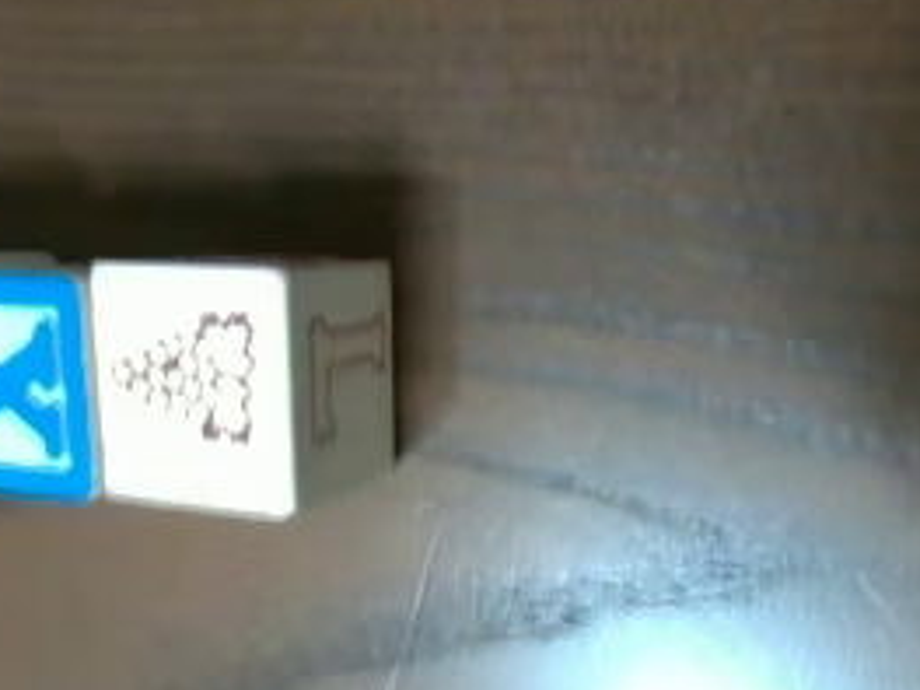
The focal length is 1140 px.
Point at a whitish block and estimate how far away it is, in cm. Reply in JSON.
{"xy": [239, 366], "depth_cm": 14.0}
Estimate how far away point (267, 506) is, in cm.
14.5
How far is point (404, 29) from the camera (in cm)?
15.4
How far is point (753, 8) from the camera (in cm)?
13.8
